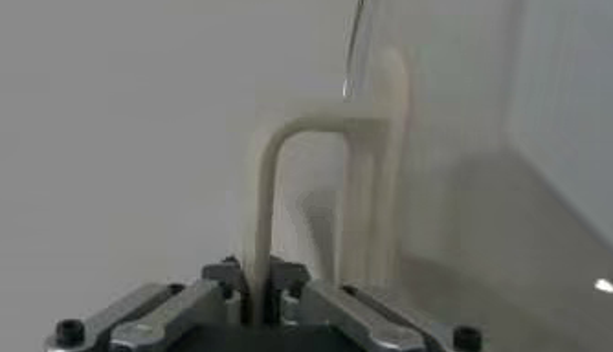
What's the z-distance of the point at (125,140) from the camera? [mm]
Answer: 483
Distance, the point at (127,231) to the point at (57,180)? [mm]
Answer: 73
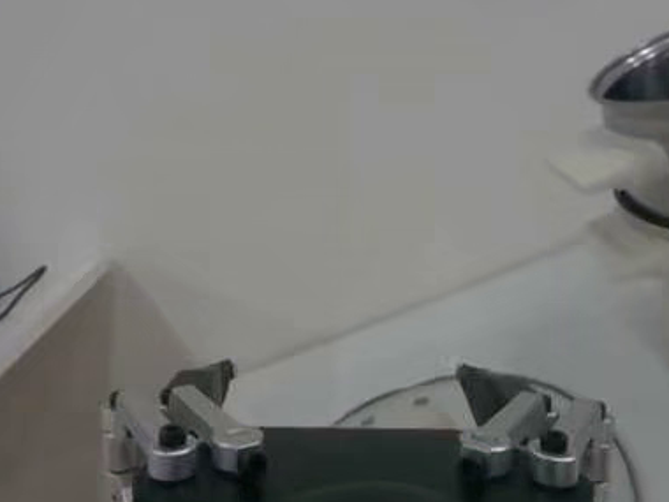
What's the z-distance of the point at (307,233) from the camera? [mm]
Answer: 666
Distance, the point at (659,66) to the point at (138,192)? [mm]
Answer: 521
